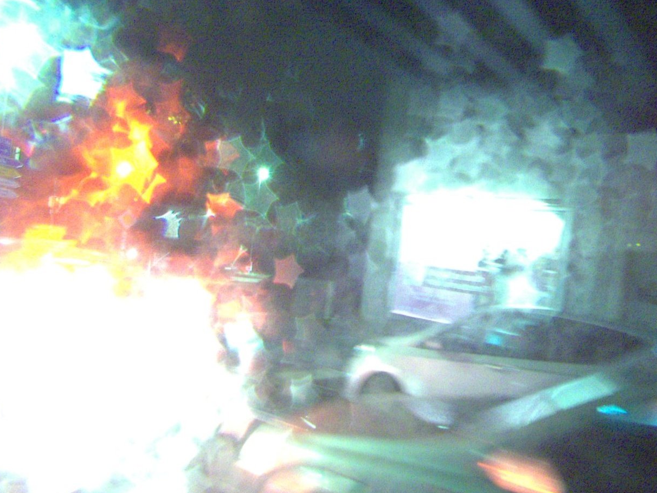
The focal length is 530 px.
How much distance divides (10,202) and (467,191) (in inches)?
1012

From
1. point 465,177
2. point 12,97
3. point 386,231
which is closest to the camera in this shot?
point 465,177

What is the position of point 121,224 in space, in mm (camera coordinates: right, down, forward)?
(-5455, -547, 14712)

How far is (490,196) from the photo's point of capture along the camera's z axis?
1139cm

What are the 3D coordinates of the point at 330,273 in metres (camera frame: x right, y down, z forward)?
(0.10, 0.86, 17.90)

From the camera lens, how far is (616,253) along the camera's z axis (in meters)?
9.91

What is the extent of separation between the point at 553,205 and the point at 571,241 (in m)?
0.78

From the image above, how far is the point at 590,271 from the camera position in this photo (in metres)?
10.1

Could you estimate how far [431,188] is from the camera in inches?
483

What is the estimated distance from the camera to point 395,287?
12.3m

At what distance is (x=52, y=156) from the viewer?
29.5m

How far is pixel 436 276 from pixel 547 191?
2.91 m

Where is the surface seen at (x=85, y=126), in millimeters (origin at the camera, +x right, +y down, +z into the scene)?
(-26384, -12586, 61852)

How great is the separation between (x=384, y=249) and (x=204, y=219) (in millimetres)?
42261

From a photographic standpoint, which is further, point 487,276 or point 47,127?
point 47,127

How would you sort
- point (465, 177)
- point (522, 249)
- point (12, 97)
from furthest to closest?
point (12, 97)
point (465, 177)
point (522, 249)

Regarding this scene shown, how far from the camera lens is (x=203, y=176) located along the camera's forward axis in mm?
63103

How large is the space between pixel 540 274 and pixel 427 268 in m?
2.50

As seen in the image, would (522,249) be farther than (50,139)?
No

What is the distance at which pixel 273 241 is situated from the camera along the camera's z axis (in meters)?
75.4

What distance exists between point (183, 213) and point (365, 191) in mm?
31767

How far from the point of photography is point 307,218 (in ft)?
105
